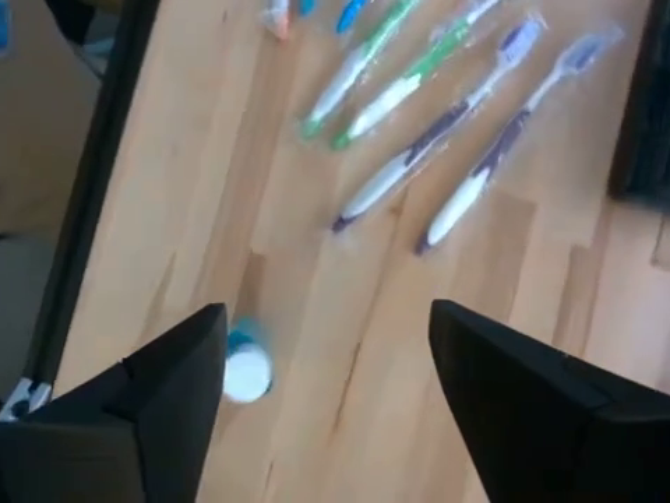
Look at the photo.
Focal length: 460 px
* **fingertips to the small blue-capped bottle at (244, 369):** 4.1 inches
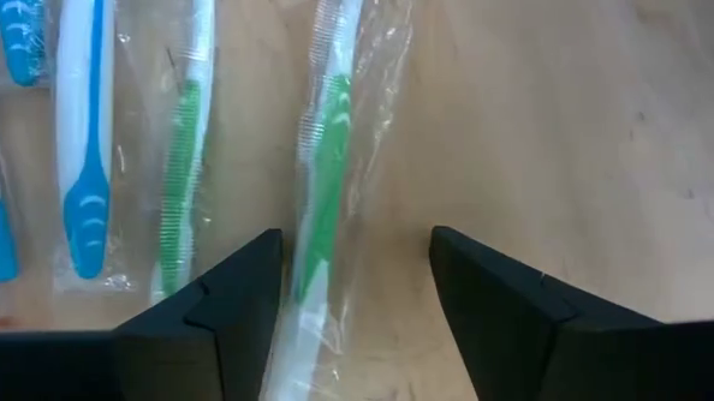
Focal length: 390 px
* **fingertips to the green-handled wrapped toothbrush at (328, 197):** 0.8 inches
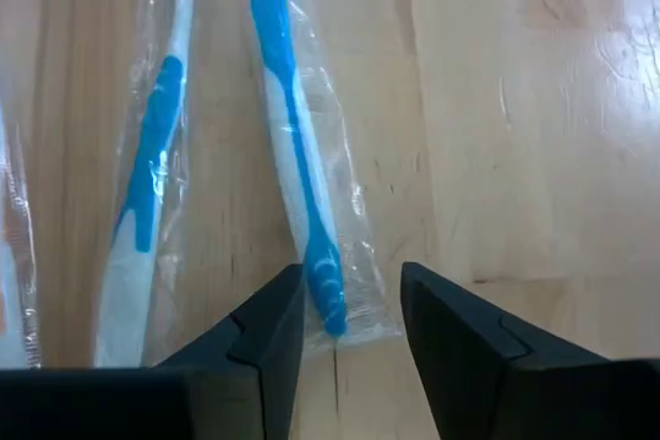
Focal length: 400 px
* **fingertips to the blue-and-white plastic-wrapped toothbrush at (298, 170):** 1.4 inches
